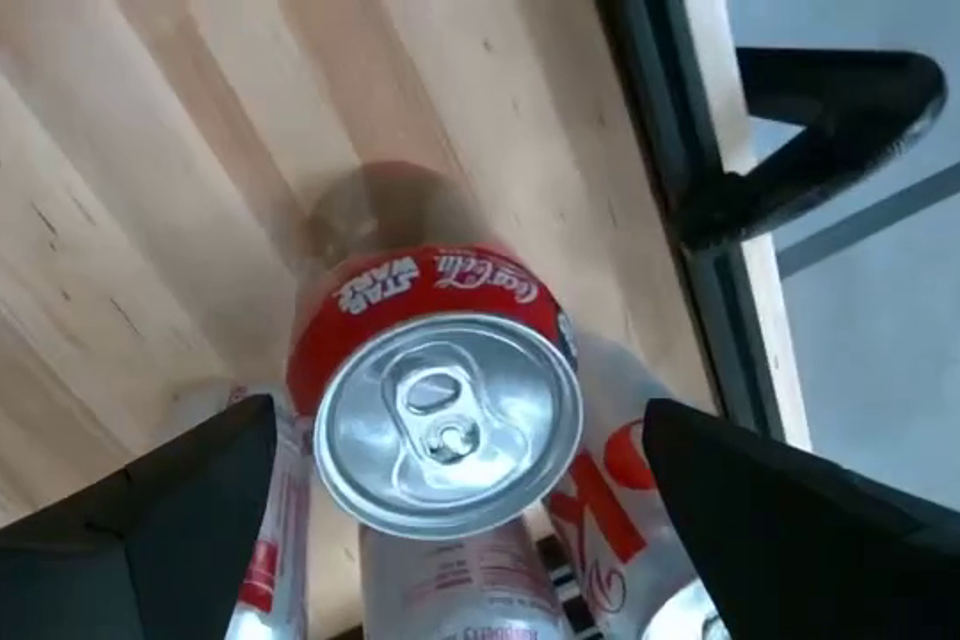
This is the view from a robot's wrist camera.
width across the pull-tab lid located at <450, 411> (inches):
2.3
